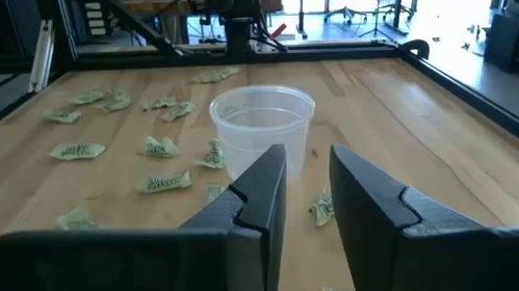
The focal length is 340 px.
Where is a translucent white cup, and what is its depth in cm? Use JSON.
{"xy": [260, 113], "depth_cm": 39.3}
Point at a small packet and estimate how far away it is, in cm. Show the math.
Position in the image: (69, 152)
Opposite edges: (50, 152), (102, 152)
Apparent size = 102 - 50 = 52 px
Actual size ~ 6.6 cm
Depth = focal length * actual size / apparent size = 340 * 6.6 / 52 = 43.2 cm
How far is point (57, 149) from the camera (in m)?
0.422
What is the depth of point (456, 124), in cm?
48.1
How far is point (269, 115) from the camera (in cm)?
39.4
